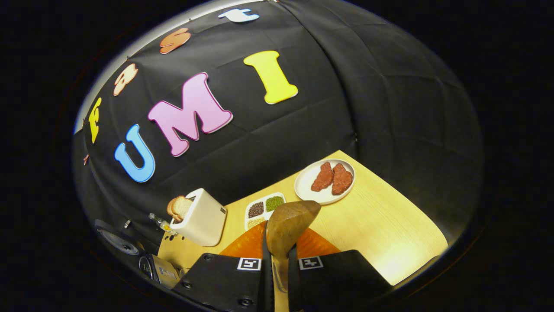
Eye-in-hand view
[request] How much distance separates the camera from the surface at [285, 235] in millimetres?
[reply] 84
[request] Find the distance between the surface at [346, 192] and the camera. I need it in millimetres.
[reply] 340
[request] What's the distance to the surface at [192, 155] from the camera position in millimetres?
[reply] 558
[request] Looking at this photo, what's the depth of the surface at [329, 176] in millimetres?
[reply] 428
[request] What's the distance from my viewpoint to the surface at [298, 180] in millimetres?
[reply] 493
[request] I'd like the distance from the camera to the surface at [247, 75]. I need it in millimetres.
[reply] 515
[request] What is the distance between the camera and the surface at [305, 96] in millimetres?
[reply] 611
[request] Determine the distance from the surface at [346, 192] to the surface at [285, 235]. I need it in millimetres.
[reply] 319
